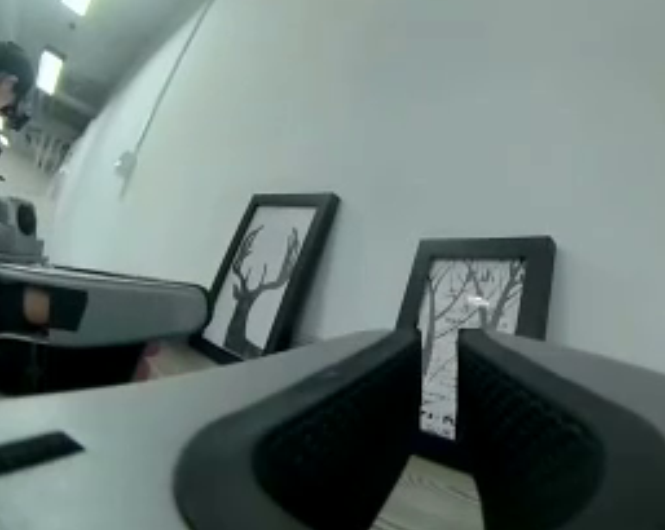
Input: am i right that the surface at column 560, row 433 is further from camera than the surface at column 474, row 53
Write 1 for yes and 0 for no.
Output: 0
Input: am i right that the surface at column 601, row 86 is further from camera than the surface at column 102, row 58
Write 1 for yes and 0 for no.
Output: 0
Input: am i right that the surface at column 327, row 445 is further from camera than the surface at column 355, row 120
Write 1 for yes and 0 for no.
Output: 0
